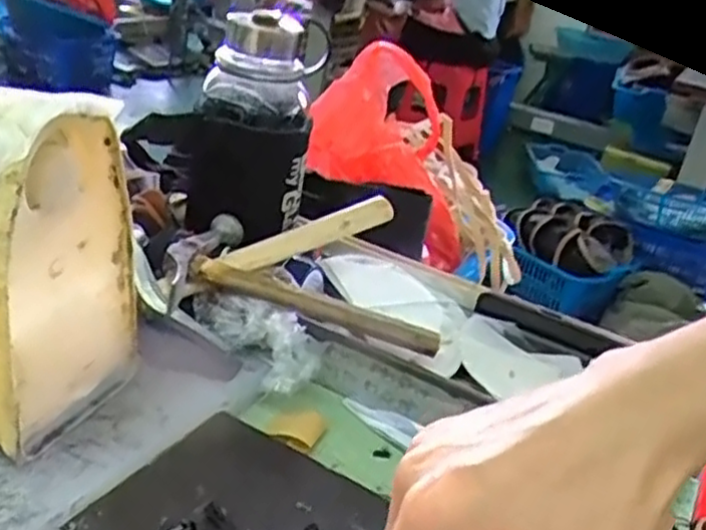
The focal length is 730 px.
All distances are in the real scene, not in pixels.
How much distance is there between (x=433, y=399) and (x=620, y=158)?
2099mm

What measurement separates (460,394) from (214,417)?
7.01 inches

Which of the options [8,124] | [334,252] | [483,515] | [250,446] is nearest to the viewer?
[483,515]

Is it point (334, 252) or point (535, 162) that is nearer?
point (334, 252)

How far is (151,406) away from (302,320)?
13.3 cm

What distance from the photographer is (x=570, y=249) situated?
1.959 meters

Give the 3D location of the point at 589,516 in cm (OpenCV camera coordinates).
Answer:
(6.6, 7.0, 20.3)

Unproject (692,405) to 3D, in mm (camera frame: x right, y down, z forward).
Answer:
(101, 42, 218)

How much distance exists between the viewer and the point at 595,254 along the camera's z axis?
197.4 centimetres

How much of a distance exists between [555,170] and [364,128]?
1.652 m

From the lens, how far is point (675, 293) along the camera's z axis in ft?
7.020

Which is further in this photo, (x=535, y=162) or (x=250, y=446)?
(x=535, y=162)

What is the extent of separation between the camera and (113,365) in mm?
502

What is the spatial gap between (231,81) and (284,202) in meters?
0.114

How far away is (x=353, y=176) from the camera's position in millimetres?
1009

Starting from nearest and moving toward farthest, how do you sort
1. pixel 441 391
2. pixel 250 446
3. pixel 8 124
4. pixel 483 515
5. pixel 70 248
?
pixel 483 515
pixel 8 124
pixel 70 248
pixel 250 446
pixel 441 391

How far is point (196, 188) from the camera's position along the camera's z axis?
643mm

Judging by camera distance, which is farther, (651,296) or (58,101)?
(651,296)

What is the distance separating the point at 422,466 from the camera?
0.224 metres

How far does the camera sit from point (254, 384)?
1.824 ft

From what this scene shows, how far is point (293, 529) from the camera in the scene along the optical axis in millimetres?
430

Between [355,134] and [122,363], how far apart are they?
2.286 ft

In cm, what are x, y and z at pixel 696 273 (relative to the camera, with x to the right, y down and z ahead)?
(100.8, 2.5, 214.9)
